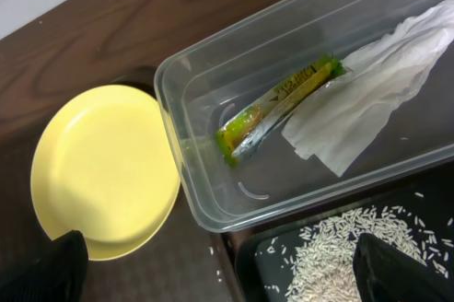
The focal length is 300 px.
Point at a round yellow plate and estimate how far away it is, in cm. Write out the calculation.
Pixel: (105, 181)
Edge pixels: (79, 95), (124, 254)
Span in the image = √((124 − 79)² + (254 − 95)²) = 165 px
Real span ≈ 18.4 cm
Distance from the camera = focal length × real span ÷ span in the image = 300 × 18.4 ÷ 165 = 33.5 cm
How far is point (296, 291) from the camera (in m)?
0.26
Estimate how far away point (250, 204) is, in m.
0.28
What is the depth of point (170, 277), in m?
0.29
